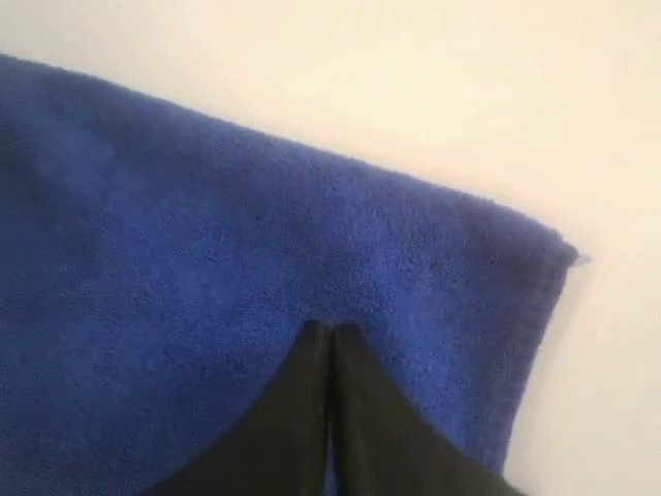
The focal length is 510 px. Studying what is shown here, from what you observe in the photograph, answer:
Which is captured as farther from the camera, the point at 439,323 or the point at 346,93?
the point at 346,93

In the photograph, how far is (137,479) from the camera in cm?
14.2

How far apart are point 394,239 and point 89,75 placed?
0.378 ft

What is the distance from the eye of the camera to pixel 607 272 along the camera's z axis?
0.477 feet

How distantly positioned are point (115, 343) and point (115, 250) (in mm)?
28

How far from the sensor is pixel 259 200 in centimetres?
15.2

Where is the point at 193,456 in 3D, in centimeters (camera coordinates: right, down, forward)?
(-3.8, 6.4, 14.2)

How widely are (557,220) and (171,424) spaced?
0.125 metres

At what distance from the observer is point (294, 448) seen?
0.068m

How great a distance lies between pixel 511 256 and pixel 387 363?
4.5 cm

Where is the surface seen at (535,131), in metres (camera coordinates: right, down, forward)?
(0.062, -0.028, 0.154)

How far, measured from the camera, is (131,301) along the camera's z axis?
0.153 m

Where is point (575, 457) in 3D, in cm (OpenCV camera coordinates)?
(6.7, 6.3, 14.0)

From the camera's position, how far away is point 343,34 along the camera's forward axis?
0.551 ft

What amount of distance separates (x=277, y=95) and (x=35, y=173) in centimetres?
8.0

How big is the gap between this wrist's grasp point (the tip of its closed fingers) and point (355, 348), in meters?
0.021

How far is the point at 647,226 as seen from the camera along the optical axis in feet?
0.478

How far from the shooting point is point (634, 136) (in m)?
0.150

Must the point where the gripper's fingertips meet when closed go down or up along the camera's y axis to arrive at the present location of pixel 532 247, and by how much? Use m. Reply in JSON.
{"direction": "up", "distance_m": 0.026}

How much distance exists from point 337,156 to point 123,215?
69mm

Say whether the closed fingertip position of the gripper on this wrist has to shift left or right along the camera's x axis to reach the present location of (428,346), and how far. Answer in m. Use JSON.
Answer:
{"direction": "right", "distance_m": 0.027}

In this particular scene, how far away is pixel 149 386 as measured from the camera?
14.6 centimetres

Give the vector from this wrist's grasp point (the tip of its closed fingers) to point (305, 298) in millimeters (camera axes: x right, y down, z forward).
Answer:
(-6, -11, 25)
